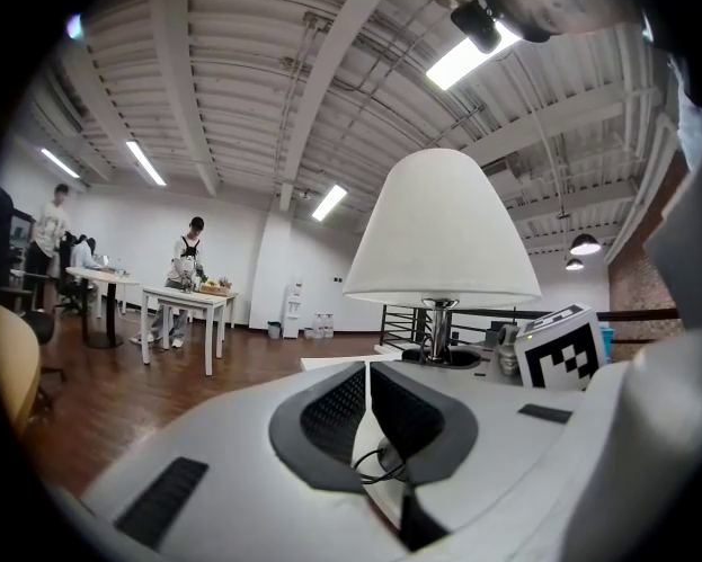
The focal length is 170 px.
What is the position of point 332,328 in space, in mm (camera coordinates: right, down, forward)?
(-398, 1037, 3642)

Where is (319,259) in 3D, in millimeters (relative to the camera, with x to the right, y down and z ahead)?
(-704, -478, 3741)

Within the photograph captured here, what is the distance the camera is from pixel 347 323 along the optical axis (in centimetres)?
401.1

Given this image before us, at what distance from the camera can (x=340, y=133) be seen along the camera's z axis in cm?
169.8

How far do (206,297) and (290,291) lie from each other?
1727mm

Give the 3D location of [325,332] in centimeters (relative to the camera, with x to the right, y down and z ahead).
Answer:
(-55.7, 110.5, 352.9)

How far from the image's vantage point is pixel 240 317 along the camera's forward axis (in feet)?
10.00

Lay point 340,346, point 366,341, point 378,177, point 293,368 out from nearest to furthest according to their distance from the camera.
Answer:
point 293,368, point 378,177, point 340,346, point 366,341

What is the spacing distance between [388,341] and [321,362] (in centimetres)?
268.8

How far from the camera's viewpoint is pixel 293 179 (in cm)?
227.6

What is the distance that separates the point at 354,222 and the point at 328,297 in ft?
6.47

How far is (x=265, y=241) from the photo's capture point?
3.13m

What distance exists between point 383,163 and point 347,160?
1.733 ft

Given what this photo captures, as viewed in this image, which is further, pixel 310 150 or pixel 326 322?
pixel 326 322

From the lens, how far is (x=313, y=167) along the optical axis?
2374 mm

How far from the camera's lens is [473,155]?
140.2 cm

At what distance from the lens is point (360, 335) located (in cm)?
408.8

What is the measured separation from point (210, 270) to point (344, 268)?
111.61 inches

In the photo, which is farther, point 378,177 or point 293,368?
point 378,177

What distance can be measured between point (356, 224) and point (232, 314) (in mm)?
3382

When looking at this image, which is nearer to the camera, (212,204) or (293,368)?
(293,368)

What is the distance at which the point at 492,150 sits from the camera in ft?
3.90

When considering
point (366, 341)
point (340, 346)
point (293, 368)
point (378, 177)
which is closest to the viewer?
point (293, 368)
